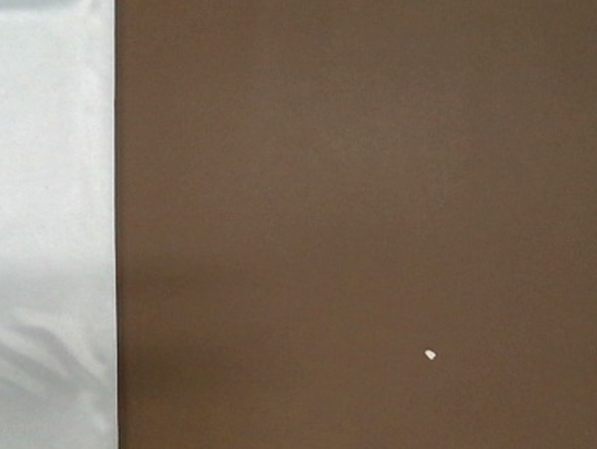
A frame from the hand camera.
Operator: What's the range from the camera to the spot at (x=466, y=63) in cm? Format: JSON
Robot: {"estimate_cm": 57.0}
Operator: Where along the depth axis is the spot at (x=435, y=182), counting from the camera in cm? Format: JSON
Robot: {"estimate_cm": 57.4}
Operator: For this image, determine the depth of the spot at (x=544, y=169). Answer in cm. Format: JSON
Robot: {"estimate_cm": 58.3}
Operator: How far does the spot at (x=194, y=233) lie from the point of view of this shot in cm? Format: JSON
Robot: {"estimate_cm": 55.5}
